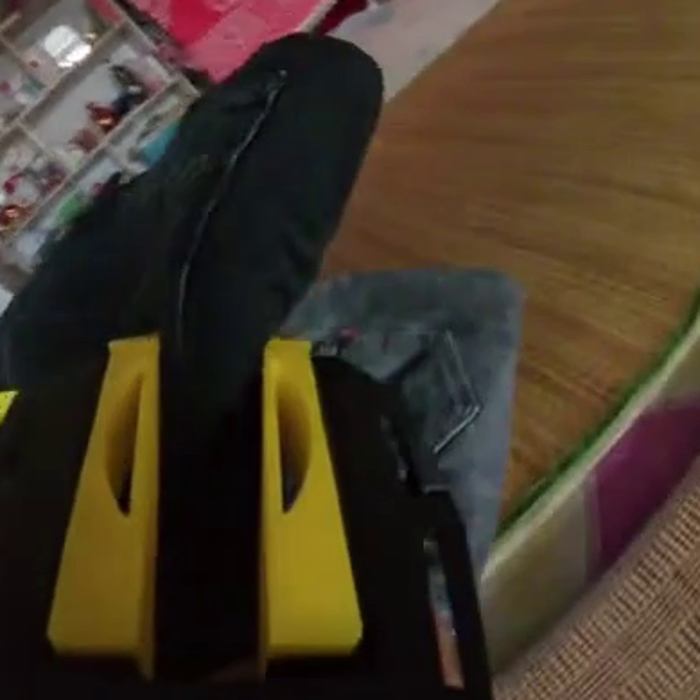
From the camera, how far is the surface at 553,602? That's 32 centimetres.
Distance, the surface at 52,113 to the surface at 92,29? roughly 56 centimetres
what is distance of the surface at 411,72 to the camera It's about 124 centimetres away.
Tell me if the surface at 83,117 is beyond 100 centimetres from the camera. Yes
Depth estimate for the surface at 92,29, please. Close to 228 centimetres.
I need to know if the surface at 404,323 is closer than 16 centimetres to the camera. No
